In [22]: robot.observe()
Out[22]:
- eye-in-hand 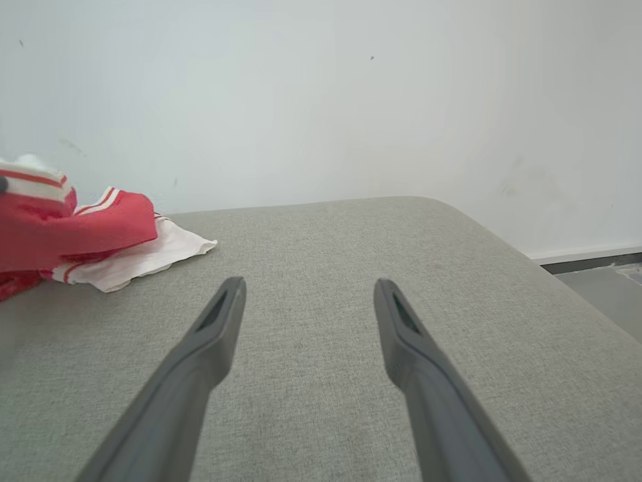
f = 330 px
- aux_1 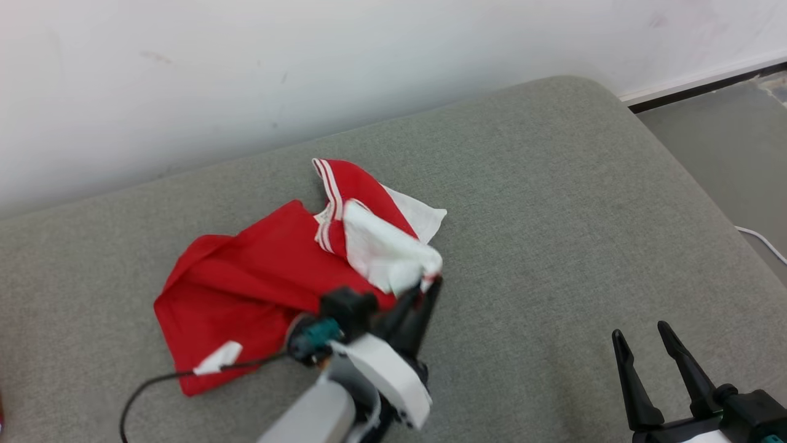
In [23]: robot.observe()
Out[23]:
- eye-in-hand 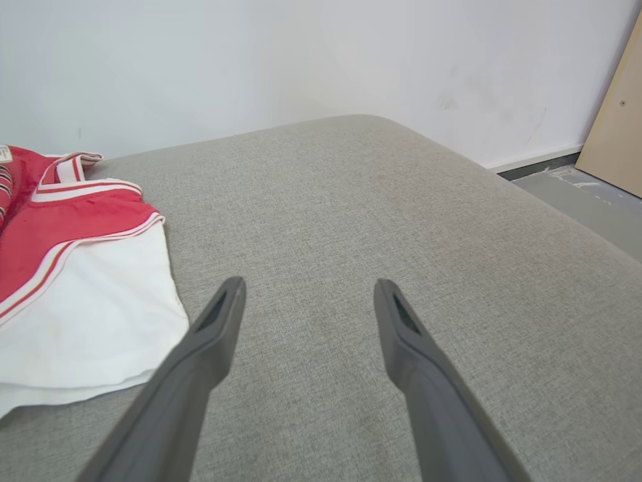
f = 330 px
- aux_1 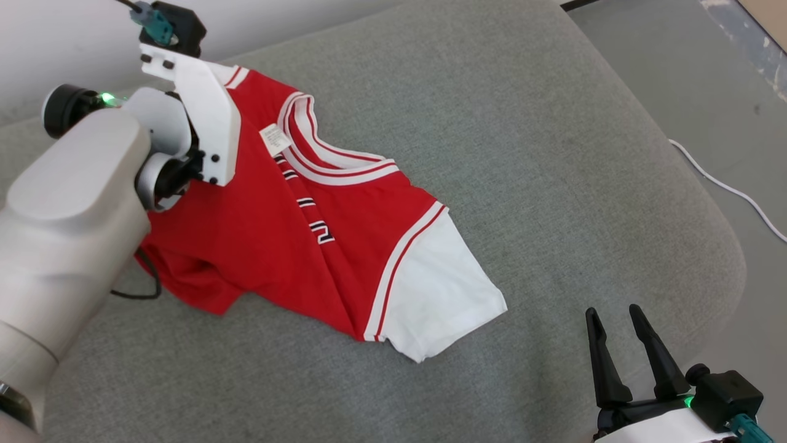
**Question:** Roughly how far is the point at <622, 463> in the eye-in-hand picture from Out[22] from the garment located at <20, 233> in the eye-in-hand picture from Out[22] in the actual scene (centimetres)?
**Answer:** Approximately 39 centimeters

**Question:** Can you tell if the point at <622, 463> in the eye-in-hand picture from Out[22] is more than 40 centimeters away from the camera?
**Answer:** Nope

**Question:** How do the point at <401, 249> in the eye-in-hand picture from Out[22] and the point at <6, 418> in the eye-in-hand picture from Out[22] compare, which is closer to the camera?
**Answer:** The point at <6, 418> in the eye-in-hand picture from Out[22]

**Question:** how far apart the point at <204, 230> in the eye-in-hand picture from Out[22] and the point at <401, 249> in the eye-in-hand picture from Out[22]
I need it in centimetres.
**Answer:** Approximately 23 centimeters

